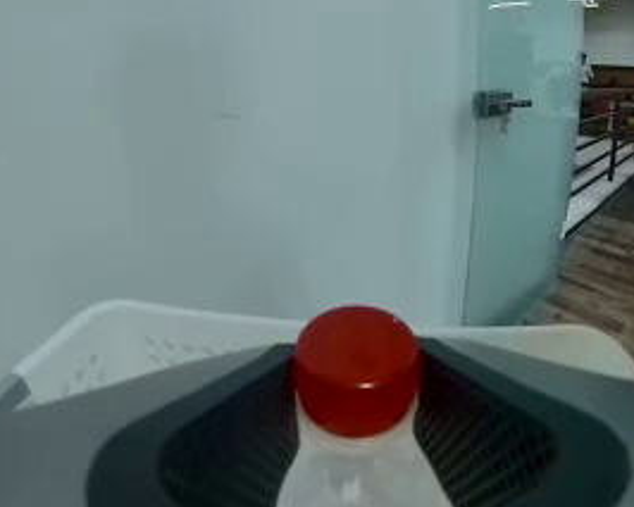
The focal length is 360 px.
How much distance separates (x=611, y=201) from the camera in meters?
2.545

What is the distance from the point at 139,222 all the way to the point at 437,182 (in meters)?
0.811

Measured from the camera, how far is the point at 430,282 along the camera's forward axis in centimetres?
120.5

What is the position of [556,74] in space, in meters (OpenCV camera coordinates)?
(0.916, -0.646, 1.075)

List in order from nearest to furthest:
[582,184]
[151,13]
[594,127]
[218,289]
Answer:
[151,13] < [218,289] < [582,184] < [594,127]

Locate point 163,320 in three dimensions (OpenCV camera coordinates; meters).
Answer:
(-0.110, 0.050, 0.258)

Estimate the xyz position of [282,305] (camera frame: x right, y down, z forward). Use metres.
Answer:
(-0.083, 0.127, 0.885)

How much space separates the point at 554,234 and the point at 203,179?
1552 mm

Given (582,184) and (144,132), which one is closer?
(144,132)

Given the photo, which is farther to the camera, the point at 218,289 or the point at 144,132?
the point at 218,289

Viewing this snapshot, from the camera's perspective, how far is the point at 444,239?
1164mm

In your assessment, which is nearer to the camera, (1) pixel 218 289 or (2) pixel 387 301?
(1) pixel 218 289

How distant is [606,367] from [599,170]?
3886 mm

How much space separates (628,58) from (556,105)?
13.386ft

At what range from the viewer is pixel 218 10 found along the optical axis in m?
0.543

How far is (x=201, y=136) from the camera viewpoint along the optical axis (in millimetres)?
631

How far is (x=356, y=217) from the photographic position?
0.912 metres

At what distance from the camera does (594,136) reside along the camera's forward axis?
9.765 feet

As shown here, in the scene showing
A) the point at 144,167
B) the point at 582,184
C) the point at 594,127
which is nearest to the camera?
the point at 144,167

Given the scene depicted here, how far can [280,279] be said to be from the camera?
0.854 meters

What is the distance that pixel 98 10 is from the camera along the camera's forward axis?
1.477 feet

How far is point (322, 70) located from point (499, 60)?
57.5 cm

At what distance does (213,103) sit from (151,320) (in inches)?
19.11
